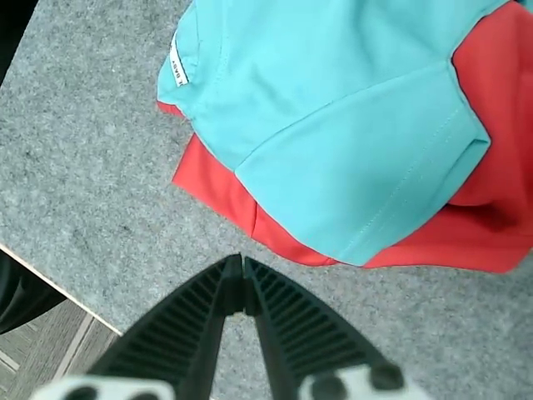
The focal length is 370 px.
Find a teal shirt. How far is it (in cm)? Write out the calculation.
Pixel: (331, 104)
Endpoints: (196, 132), (485, 132)
Apparent span = 485 - 196 = 289 px
Physical span: about 16.1 cm
Distance = focal length * physical span / apparent span = 370 * 16.1 / 289 = 20.6 cm
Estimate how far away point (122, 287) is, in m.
0.305
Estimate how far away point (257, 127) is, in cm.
21.5
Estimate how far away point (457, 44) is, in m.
0.194
